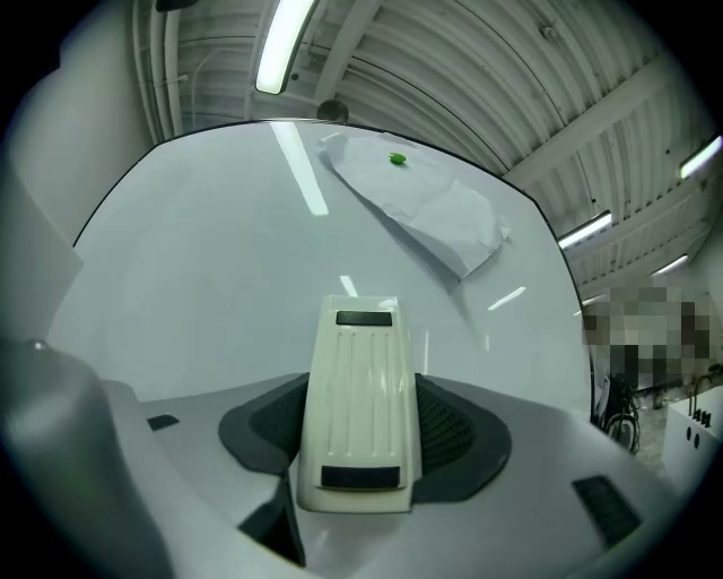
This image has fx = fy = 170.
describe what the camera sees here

A fisheye wrist view shows a pale gripper over a glossy white surface with a crumpled white sheet and a small green object on it, under a corrugated ceiling with strip lights.

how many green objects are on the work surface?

There is one green object.

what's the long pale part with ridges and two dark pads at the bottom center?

It looks like part of the gripper, probably a finger or jaw.

Quick one: depth of the paper sheet near (424, 202)? Round it. Tell me briefly.

Roughly 19cm from the viewpoint.

